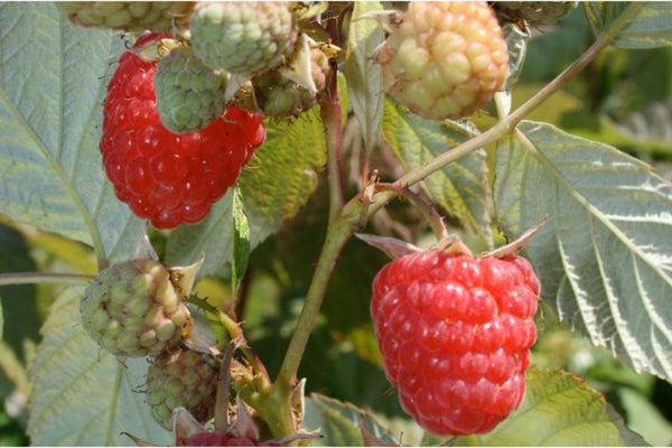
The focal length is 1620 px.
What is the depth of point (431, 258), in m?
0.18
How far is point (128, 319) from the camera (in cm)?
18.8
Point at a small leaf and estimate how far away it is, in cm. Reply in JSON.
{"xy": [260, 193], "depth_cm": 23.9}
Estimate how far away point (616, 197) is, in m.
0.21
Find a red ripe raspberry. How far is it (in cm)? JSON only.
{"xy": [167, 155], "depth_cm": 19.4}
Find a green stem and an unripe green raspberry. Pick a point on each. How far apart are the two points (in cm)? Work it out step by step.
Green stem: pixel (314, 298), depth ≈ 18.9 cm
Unripe green raspberry: pixel (133, 309), depth ≈ 18.7 cm
Difference across the image ≈ 2.1 cm
Depth difference = 18.9 - 18.7 = 0.2 cm
Distance = sqrt(difference across the image^2 + depth difference^2) = sqrt(2.1^2 + 0.2^2) = 2.1 cm
